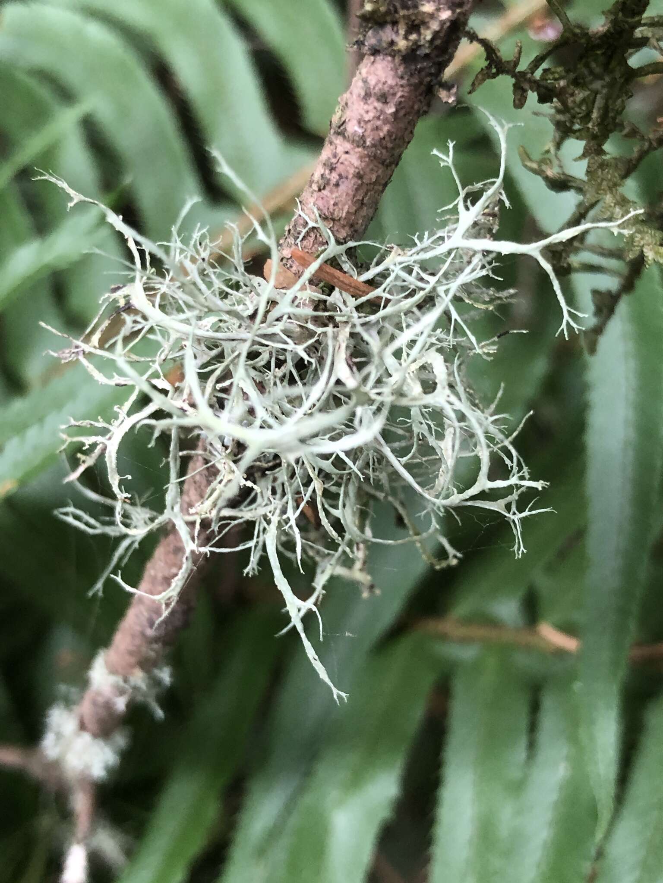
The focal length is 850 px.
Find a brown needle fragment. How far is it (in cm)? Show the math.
Pixel: (334, 277)
Opposite edges: (290, 252), (381, 301)
Apparent size = √((381 - 290)² + (301 - 252)²) = 103 px
True size ≈ 1.2 cm
Depth = focal length × true size / apparent size = 850 × 1.2 / 103 = 9.9 cm
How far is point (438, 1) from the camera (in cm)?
8.4
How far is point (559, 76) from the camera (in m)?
0.096
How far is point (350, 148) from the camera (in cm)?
9.4
